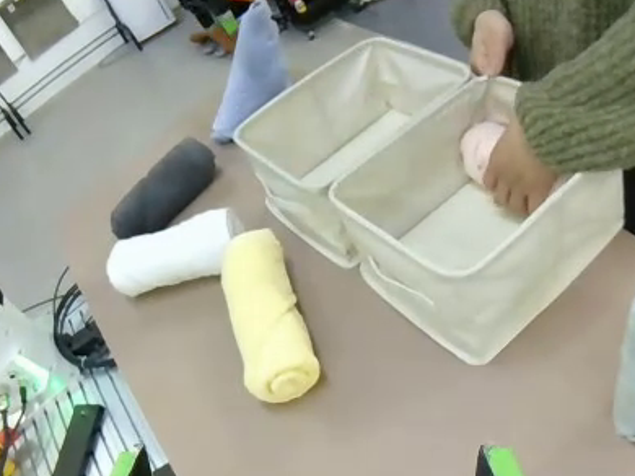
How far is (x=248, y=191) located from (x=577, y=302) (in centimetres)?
54.3

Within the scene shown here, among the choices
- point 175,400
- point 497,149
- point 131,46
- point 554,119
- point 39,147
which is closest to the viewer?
point 554,119

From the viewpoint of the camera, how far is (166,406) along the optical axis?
717 millimetres

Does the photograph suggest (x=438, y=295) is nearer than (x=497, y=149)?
Yes

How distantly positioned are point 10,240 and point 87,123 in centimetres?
95.0

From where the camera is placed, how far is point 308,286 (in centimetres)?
77.2

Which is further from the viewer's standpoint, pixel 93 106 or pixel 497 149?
pixel 93 106

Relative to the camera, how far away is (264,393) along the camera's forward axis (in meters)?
0.63

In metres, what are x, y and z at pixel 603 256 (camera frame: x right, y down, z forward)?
(0.338, 0.016, 0.645)

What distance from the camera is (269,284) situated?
0.71 metres

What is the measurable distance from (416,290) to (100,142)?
2.96 metres

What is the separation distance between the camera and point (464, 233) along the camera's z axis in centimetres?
73.5

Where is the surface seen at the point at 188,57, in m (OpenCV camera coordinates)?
(-0.800, -1.142, 3.551)

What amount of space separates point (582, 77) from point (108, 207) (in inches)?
34.11

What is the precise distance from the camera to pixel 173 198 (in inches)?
37.45

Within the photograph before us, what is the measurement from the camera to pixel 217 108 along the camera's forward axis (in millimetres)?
1182

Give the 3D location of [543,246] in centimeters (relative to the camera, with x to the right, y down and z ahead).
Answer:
(22.3, 0.5, 55.7)

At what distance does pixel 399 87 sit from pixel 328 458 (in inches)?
22.55

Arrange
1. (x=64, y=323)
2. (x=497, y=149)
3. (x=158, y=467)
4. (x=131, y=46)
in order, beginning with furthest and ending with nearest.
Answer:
(x=131, y=46), (x=64, y=323), (x=158, y=467), (x=497, y=149)

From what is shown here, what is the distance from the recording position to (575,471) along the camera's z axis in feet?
1.64

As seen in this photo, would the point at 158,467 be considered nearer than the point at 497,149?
No

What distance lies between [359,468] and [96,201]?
0.78 m

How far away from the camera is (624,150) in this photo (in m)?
0.49
